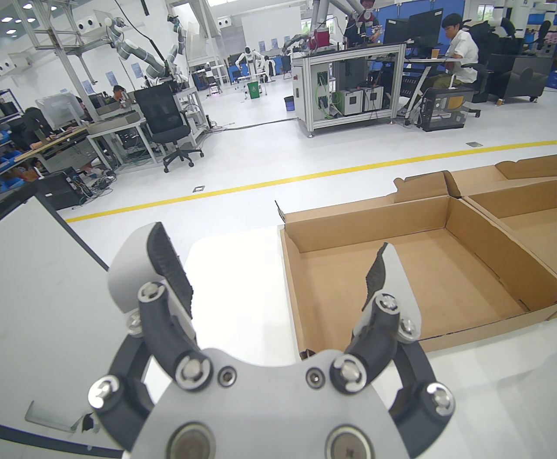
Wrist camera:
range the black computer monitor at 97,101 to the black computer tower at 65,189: 74.9 inches
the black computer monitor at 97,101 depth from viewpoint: 130.2 inches
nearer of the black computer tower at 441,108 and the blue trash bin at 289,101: The black computer tower
